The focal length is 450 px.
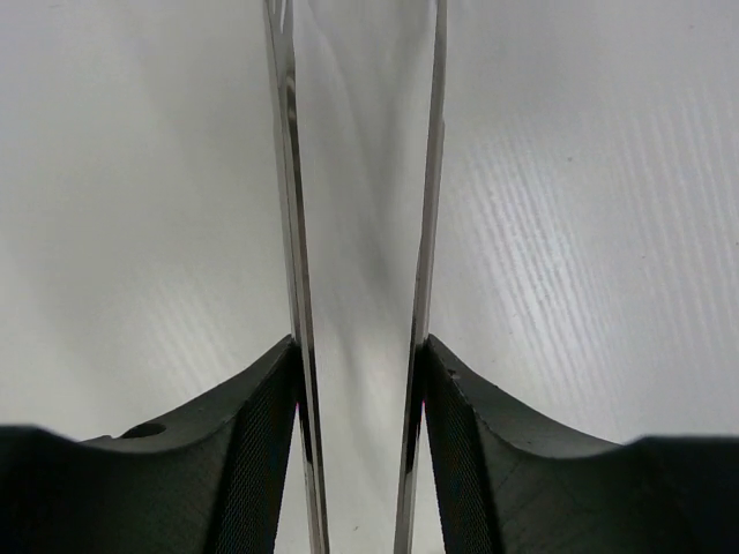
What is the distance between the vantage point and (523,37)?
0.528ft

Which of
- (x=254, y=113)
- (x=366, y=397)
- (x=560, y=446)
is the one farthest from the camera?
(x=366, y=397)

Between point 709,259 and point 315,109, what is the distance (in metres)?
0.162

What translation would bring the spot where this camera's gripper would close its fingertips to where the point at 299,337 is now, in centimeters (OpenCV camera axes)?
(-2.6, 0.4, 4.1)

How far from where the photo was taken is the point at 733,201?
16.8 cm

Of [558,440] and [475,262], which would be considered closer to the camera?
[558,440]

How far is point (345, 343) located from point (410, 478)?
0.227 ft

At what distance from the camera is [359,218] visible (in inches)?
6.99

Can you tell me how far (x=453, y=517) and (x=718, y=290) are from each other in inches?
6.07

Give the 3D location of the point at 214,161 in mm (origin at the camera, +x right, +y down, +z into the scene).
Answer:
(-60, -47, 175)

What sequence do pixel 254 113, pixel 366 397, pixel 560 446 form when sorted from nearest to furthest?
pixel 560 446, pixel 254 113, pixel 366 397

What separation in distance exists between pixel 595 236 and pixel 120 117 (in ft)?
0.621

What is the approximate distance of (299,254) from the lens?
182 mm

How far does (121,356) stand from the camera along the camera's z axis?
0.197 meters

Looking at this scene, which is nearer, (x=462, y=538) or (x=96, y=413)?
(x=462, y=538)

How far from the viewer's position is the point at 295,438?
7.94 inches

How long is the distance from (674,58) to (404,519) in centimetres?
21.8

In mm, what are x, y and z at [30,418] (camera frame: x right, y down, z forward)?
(-158, 64, 208)

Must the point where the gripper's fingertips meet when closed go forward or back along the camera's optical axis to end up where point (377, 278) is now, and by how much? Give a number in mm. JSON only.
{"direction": "forward", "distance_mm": 34}

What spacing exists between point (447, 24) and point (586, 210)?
0.282 feet

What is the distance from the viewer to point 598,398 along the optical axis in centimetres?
18.9

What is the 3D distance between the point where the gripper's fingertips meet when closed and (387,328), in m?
0.040

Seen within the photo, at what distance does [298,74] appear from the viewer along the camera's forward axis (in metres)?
0.167

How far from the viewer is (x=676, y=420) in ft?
0.620

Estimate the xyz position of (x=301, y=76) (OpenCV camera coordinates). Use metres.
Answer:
(-0.025, -0.076, 0.167)

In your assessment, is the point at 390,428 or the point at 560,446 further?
the point at 390,428

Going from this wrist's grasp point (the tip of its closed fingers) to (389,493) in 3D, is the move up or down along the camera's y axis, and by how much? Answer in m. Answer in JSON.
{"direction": "down", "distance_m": 0.077}
